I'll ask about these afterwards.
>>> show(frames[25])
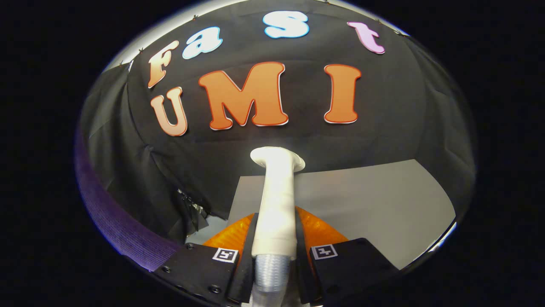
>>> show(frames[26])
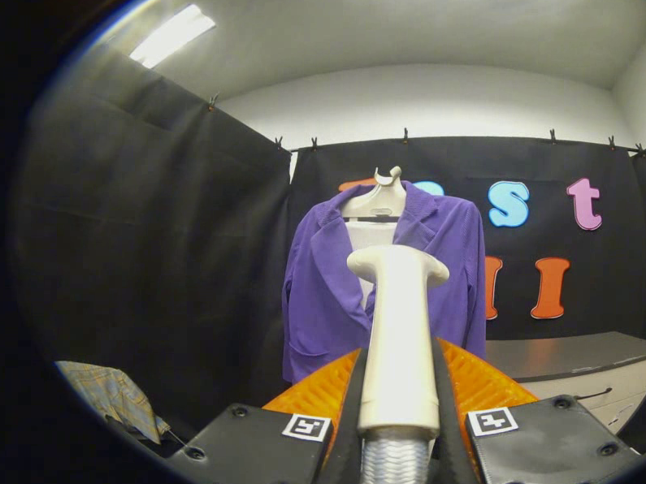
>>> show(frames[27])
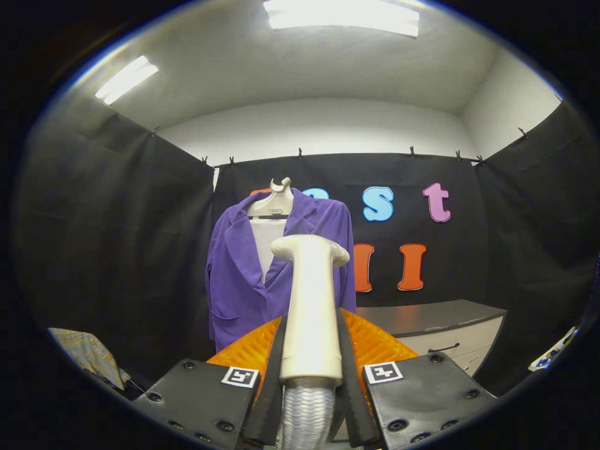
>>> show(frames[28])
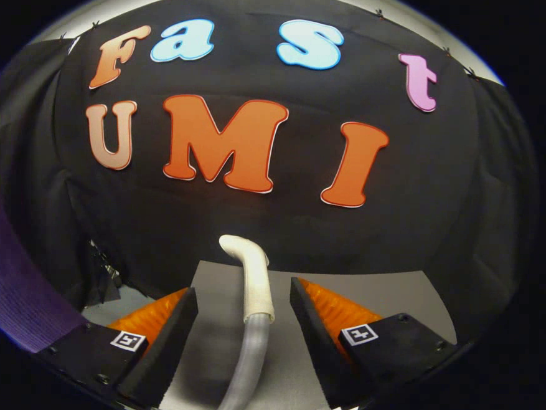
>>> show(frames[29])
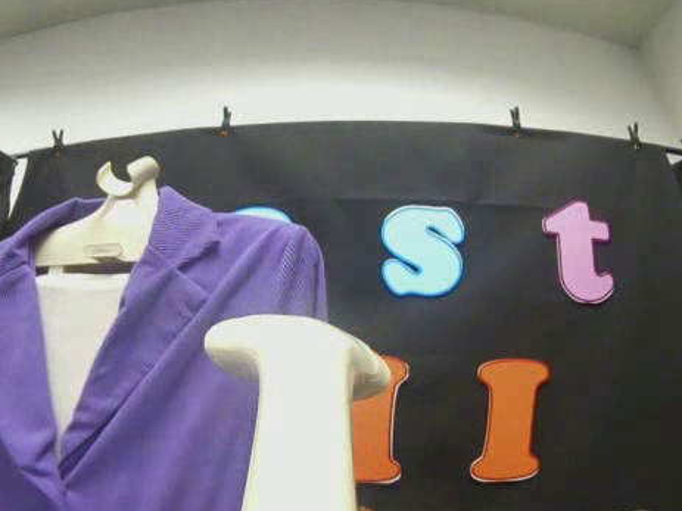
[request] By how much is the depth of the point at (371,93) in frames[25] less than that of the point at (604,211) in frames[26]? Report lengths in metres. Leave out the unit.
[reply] 0.264
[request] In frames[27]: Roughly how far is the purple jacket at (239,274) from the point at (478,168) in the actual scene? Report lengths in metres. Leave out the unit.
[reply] 1.763
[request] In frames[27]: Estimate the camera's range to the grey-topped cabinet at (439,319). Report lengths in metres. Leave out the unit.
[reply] 0.491
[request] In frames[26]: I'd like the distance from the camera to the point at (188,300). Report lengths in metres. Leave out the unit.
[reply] 0.939
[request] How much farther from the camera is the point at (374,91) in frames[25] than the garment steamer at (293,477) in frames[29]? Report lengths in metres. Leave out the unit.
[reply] 0.319
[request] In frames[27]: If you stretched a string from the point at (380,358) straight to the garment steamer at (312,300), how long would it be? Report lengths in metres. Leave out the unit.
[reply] 0.057
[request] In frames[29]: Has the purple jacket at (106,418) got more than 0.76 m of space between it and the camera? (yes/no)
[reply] No
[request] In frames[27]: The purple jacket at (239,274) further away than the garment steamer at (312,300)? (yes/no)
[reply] Yes
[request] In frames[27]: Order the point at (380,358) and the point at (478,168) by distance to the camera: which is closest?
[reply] point at (380,358)
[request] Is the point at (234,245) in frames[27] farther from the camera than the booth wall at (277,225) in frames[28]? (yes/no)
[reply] No
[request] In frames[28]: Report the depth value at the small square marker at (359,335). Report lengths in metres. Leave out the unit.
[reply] 0.071
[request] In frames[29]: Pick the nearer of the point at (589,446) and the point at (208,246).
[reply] point at (208,246)
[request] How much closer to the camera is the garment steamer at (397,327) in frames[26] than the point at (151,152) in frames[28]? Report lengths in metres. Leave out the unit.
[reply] 0.497
